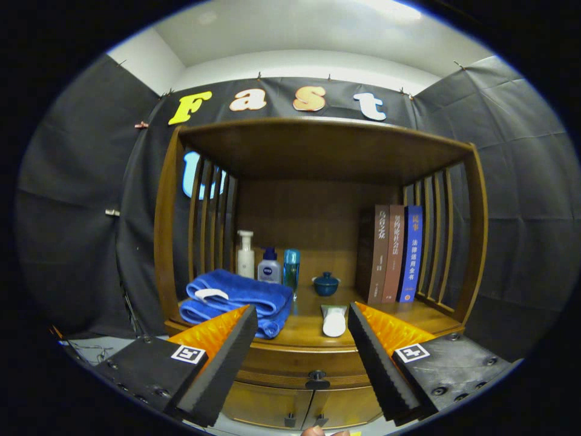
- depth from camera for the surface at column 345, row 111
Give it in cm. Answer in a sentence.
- The depth is 97.5 centimetres.
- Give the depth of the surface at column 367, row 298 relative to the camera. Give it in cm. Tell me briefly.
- Roughly 40.4 centimetres from the viewpoint.
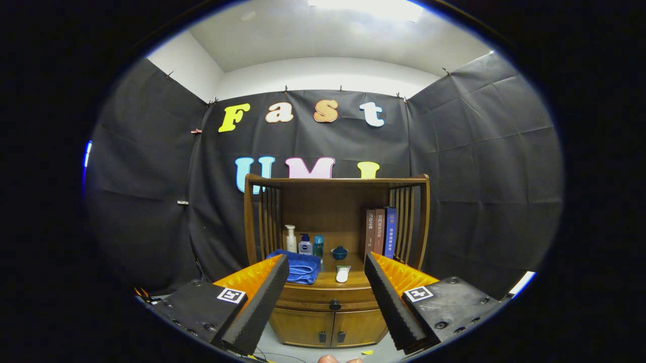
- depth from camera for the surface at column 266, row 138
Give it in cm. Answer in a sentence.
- The depth is 113.4 centimetres.
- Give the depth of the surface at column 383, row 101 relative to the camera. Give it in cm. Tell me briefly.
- Roughly 123.6 centimetres from the viewpoint.
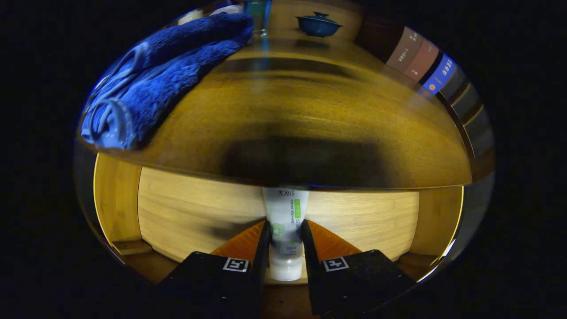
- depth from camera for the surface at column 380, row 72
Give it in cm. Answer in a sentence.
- The depth is 9.7 centimetres.
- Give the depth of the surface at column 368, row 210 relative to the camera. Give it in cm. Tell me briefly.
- Roughly 16.5 centimetres from the viewpoint.
